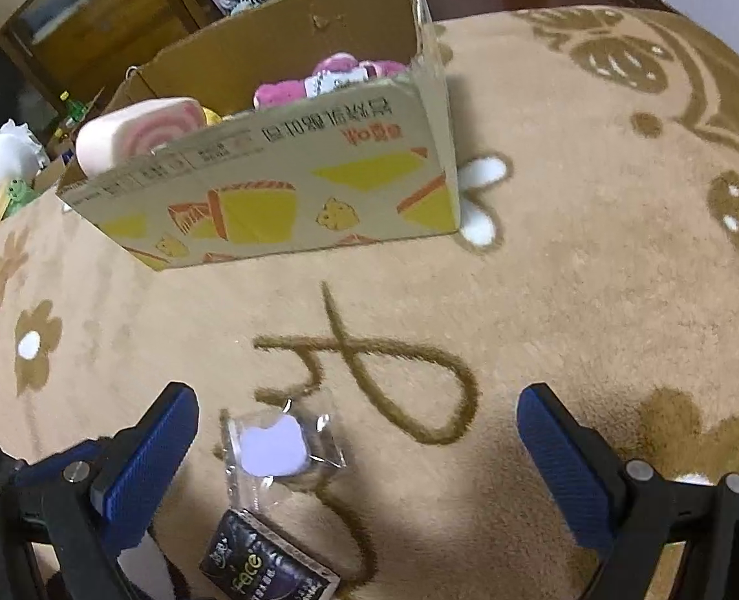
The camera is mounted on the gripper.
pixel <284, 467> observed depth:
18.1 cm
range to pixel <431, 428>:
17.9 cm
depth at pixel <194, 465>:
20.8 cm
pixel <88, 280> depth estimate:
31.7 cm
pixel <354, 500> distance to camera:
17.6 cm
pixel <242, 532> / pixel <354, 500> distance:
5.7 cm
